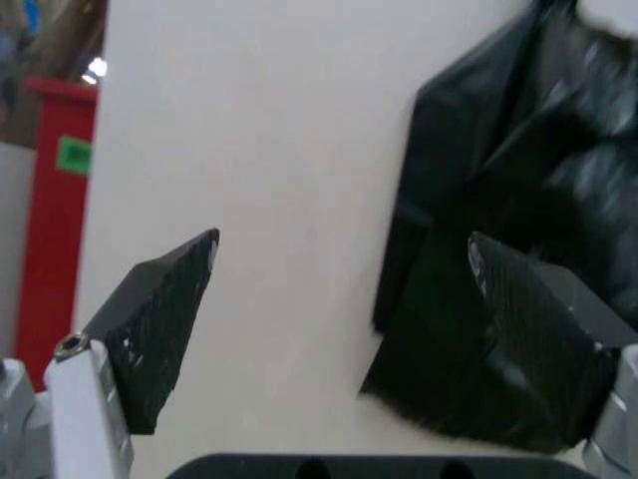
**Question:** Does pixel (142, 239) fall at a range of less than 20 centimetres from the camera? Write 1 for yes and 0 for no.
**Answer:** 0

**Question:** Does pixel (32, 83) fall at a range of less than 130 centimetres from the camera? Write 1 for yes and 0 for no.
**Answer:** 1

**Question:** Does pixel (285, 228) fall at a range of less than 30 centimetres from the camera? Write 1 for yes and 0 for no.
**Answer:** 0

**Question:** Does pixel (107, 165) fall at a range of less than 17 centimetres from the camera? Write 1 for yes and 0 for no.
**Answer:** 0

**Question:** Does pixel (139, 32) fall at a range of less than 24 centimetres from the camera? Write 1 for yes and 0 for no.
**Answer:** 0

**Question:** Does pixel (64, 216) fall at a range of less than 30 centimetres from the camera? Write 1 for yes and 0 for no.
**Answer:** 0

